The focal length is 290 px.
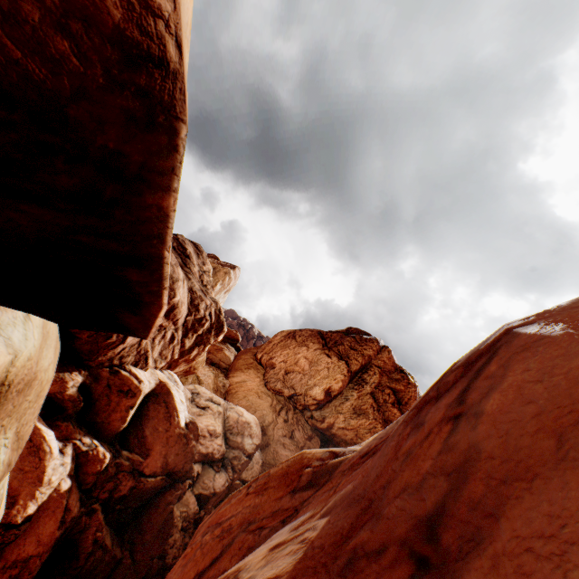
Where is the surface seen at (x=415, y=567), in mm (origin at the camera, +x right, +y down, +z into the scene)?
(872, 1922, 2000)

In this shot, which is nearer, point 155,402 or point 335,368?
point 155,402

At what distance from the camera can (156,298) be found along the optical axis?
6.72ft

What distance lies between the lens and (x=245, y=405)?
1470 inches

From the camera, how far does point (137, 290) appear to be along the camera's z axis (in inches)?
75.4

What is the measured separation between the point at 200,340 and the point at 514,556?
23.2 m

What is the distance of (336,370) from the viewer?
3369 cm

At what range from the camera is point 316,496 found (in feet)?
20.8

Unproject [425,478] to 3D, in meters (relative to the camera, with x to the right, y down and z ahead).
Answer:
(1.31, 1.81, 2.79)

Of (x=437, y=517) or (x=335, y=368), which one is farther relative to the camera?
(x=335, y=368)

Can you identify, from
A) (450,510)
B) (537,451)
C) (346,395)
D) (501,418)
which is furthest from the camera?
(346,395)

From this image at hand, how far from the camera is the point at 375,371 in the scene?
114 ft

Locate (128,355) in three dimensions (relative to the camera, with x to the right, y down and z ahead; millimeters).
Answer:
(-9213, 3815, 16609)

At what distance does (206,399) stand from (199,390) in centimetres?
117

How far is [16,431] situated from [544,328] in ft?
21.6

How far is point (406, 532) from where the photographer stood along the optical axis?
7.70 feet

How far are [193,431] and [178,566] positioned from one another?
12.1 metres

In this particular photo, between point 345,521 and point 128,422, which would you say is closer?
point 345,521

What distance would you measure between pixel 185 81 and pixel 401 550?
10.7 feet

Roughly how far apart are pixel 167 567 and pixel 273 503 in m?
21.8

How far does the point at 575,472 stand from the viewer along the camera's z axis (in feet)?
5.10

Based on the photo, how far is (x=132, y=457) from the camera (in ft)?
50.9

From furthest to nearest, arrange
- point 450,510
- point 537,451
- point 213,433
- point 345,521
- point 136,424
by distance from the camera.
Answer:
point 213,433, point 136,424, point 345,521, point 450,510, point 537,451
